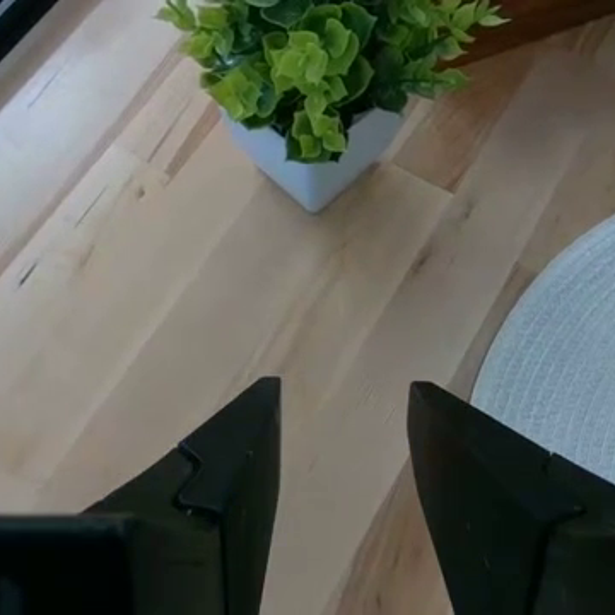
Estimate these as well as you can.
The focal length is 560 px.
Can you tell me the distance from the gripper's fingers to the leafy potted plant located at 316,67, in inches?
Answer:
Looks like 4.4 in.
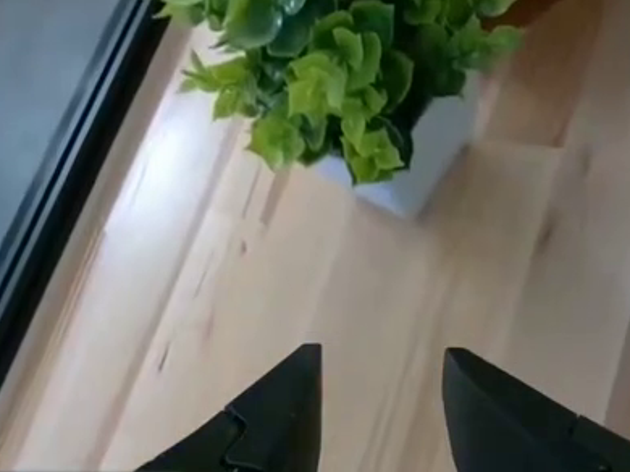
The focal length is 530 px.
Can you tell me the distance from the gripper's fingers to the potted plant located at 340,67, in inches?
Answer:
Looks like 3.3 in.
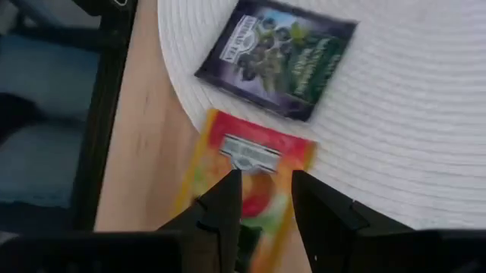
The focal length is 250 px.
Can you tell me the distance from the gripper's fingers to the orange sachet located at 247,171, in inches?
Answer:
Looks like 1.0 in.
